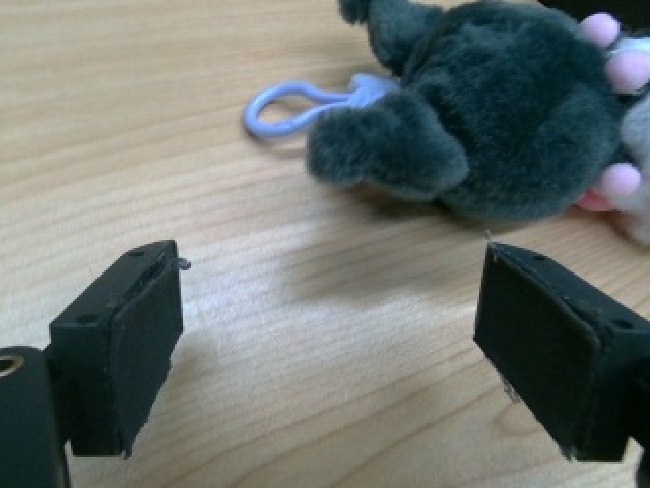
> What's the z-distance of point <395, 281> from the camera, in metres? Answer in a sentence.
Seen from the camera, point <395, 281> lies at a depth of 0.130 m.
> what is distance of point <358, 228> to the camera
(in metres) Answer in a sentence.
Along the camera's viewing axis, point <358, 228> is 0.137 m out.
> How far off is point <122, 362> from whoever took this picture, in metres? Answer in a sentence.
Point <122, 362> is at a depth of 0.066 m.
